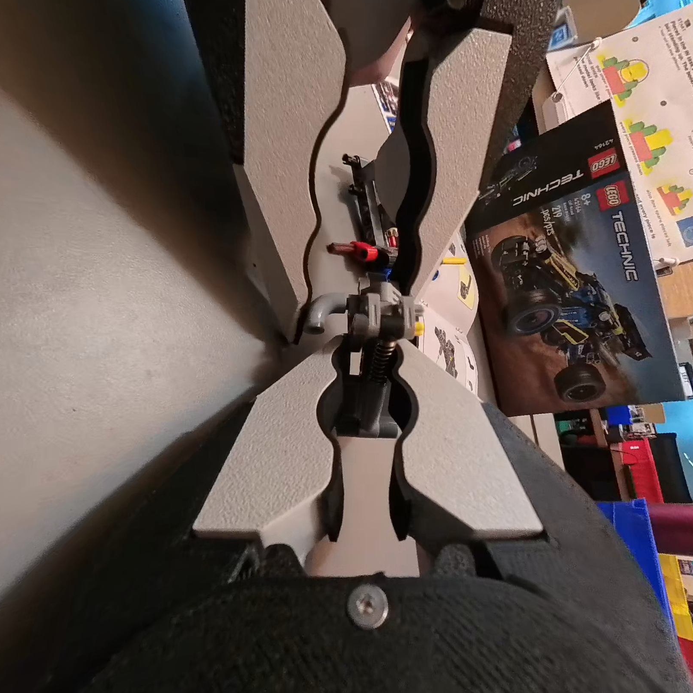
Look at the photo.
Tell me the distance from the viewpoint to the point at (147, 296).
Approx. 10.6 cm.
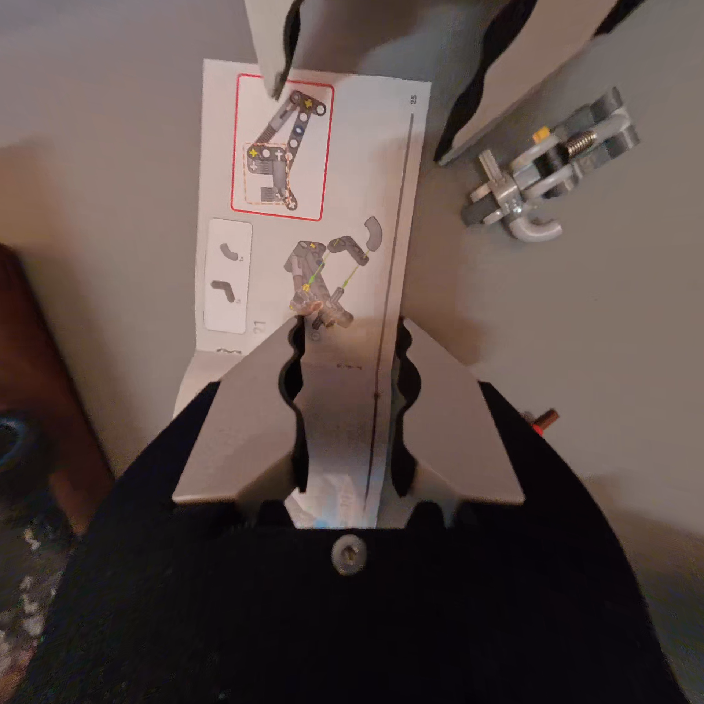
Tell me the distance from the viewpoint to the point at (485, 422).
Approx. 8.0 cm.
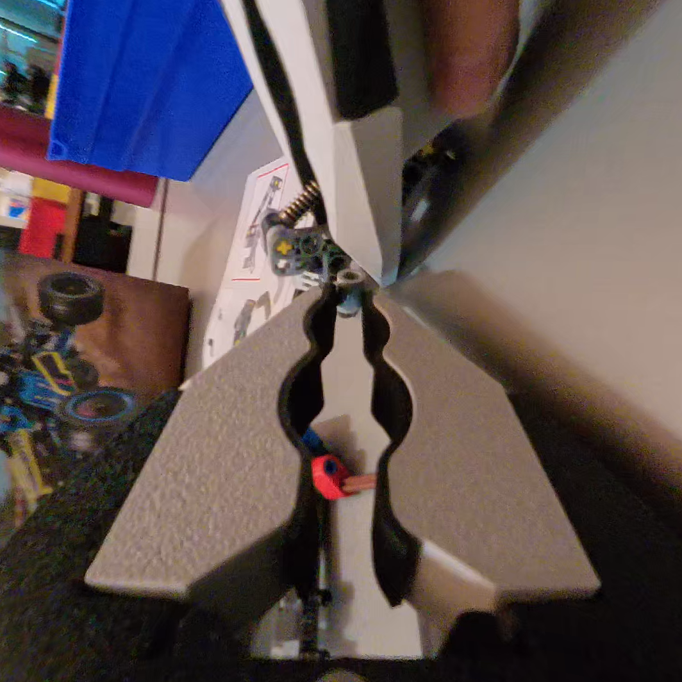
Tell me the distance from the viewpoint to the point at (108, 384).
Approx. 32.5 cm.
